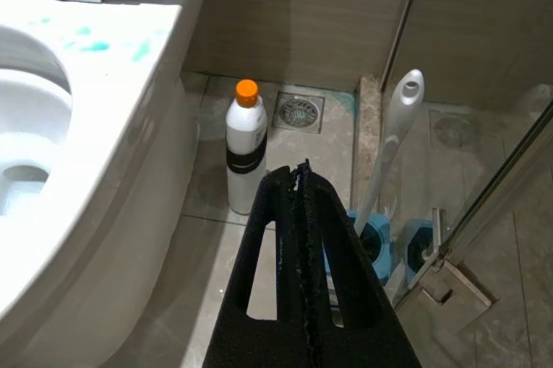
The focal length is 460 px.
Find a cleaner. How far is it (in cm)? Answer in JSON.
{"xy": [244, 148], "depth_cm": 69.3}
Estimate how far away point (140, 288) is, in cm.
70.1
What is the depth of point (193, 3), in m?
0.535
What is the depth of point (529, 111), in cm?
30.1
